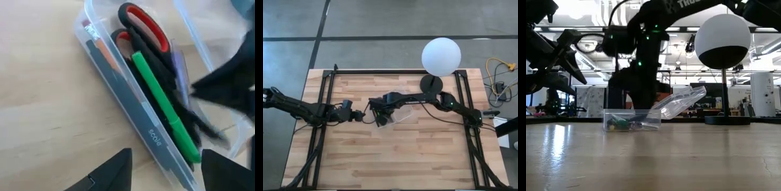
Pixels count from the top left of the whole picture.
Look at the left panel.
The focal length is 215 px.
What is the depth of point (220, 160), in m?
0.089
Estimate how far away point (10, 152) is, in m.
0.146
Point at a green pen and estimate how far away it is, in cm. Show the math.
Position in the image: (162, 108)
Edge pixels: (134, 53), (196, 162)
Apparent size = √((196 - 134)² + (162 - 53)²) = 125 px
Real size ≈ 12.2 cm
Depth = focal length × real size / apparent size = 215 × 12.2 / 125 = 21.0 cm
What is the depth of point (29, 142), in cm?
15.3
